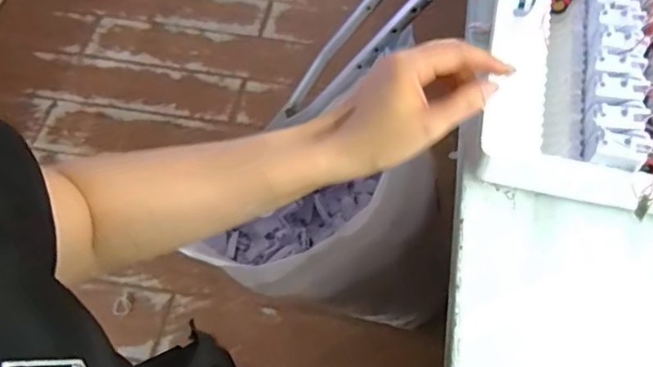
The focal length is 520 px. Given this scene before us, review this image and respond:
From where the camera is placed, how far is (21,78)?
4.979 feet

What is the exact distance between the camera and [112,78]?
1514 mm

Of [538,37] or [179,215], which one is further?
[538,37]

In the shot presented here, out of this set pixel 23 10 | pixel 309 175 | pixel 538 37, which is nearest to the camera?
pixel 309 175

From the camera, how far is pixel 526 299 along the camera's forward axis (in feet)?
1.119

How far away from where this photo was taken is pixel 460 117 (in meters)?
0.358

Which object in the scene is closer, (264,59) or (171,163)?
(171,163)

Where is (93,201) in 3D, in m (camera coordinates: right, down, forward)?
(-0.155, 0.014, 0.375)

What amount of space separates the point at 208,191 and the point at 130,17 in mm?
1470

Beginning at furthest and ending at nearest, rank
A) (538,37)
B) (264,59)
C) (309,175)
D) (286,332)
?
(264,59), (286,332), (538,37), (309,175)

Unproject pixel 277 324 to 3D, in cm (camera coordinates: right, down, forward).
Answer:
(-10.0, 30.1, 109.8)

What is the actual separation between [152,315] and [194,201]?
0.841 metres

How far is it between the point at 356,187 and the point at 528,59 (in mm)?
486

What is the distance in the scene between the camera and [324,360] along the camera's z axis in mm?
1061

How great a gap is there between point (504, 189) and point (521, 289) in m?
0.086

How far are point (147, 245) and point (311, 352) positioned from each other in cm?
73.8

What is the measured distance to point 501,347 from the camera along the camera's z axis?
333 millimetres

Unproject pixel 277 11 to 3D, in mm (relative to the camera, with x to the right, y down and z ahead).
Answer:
(-133, -498, 1594)

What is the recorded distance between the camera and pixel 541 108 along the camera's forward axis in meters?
0.399

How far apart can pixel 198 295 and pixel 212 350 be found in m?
0.657

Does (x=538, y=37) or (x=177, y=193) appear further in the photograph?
(x=538, y=37)

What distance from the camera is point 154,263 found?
118.2cm

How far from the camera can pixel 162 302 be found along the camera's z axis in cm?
114.9
